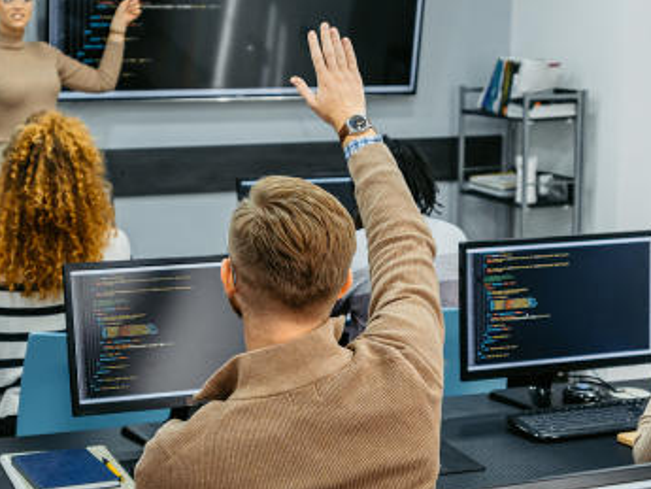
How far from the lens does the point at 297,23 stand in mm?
6177

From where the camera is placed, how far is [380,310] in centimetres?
203

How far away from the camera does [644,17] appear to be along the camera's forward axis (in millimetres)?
5784

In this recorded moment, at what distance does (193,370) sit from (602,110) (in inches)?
134

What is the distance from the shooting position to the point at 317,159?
21.1 feet

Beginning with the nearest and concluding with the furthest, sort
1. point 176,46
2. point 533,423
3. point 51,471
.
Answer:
1. point 51,471
2. point 533,423
3. point 176,46

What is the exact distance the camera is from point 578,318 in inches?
126

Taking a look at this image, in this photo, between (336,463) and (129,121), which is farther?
(129,121)

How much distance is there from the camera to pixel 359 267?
3.31 metres

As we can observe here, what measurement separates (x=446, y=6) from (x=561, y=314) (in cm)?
355

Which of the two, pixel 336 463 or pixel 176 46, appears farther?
pixel 176 46

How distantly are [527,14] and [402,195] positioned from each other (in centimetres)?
450

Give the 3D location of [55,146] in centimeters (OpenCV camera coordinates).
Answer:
(-65, -24, 323)

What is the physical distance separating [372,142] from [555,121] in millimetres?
4212

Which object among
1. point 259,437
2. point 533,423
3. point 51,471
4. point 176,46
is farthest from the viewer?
point 176,46

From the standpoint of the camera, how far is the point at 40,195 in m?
3.22

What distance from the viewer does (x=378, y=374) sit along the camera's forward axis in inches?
71.9

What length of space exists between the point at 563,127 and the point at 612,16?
0.62 metres

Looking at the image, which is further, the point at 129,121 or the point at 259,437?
the point at 129,121

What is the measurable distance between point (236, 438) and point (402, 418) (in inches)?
8.9

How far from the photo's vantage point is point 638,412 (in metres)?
3.14

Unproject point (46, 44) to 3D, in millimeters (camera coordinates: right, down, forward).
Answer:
(-1163, -835, 5620)

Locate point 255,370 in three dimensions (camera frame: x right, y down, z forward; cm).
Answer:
(-9, 17, 181)
